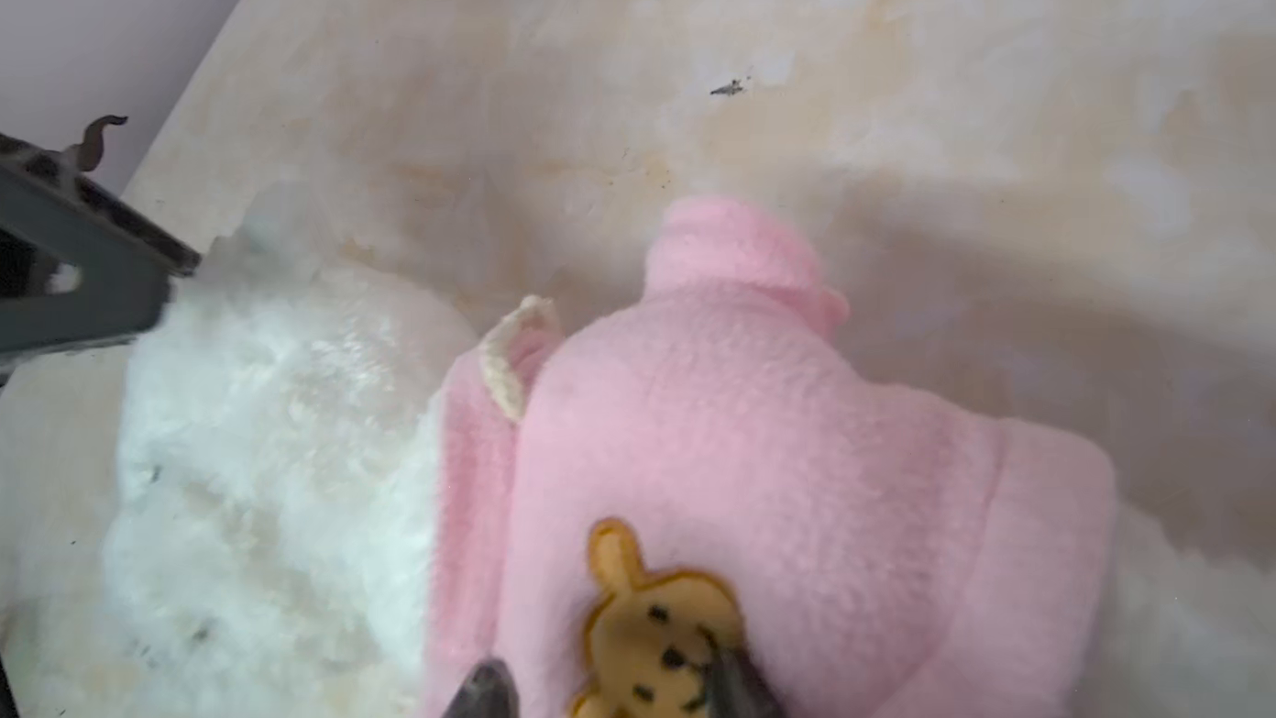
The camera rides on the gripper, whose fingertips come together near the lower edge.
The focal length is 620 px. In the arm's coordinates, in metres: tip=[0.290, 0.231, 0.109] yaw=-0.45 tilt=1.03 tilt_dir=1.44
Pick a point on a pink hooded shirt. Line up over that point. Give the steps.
Pink hooded shirt: at (732, 402)
Spot straight below the gripper: (600, 686)
Gap right in the image ~ 0.027 m
Gap up in the image ~ 0.036 m
Image right, in the arm's axes = (cos(yaw), sin(yaw)) = (cos(-0.45), sin(-0.45)) = (0.900, -0.435)
Image up, in the arm's axes = (-sin(yaw), cos(yaw)) = (0.435, 0.900)
Move = gap right * image right + gap up * image up = 0.027 * (0.900, -0.435) + 0.036 * (0.435, 0.900) = (0.040, 0.021) m
New position = tip + move = (0.290, 0.231) + (0.040, 0.021) = (0.330, 0.252) m
Distance to move = sqrt(0.040**2 + 0.021**2) = 0.045 m
Lined up before moving (within 0.02 m)? 0.045 >= 0.02, so no
